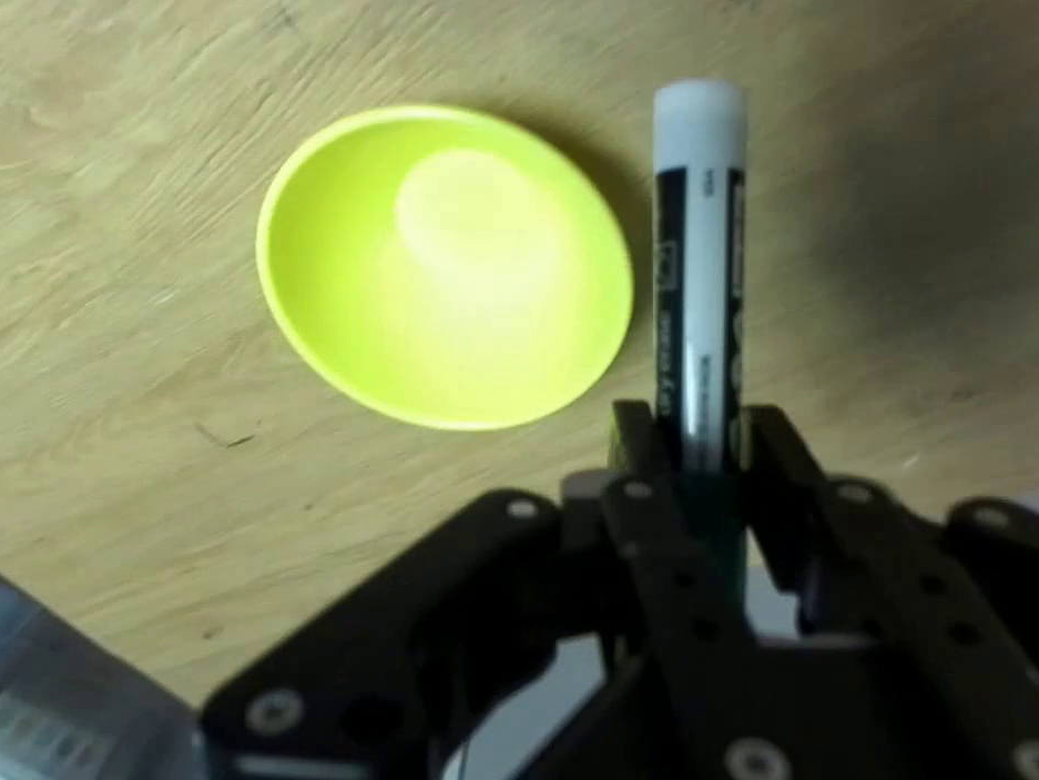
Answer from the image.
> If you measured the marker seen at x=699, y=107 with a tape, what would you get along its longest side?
About 2.8 in.
